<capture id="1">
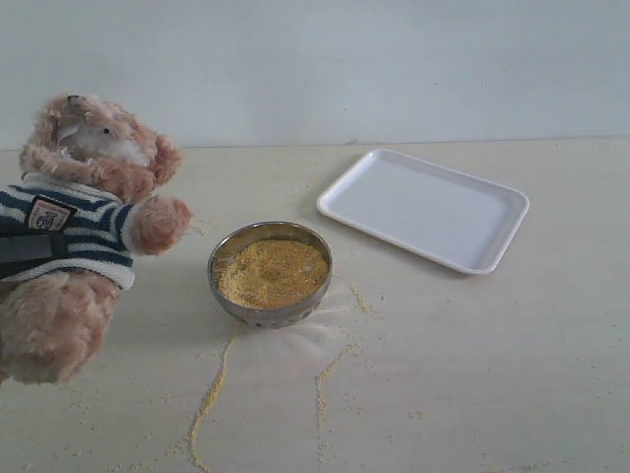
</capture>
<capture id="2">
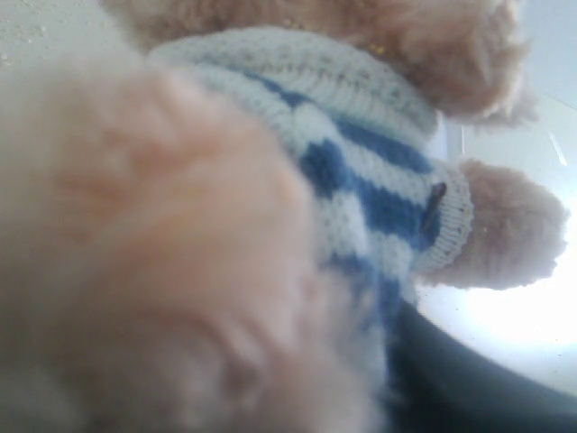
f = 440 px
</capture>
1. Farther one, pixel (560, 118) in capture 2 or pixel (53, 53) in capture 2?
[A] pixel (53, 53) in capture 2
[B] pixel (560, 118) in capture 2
[B] pixel (560, 118) in capture 2
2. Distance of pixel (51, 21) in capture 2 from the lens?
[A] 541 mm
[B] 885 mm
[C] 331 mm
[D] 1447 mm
[C] 331 mm
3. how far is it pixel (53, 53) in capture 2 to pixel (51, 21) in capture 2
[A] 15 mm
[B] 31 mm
[B] 31 mm
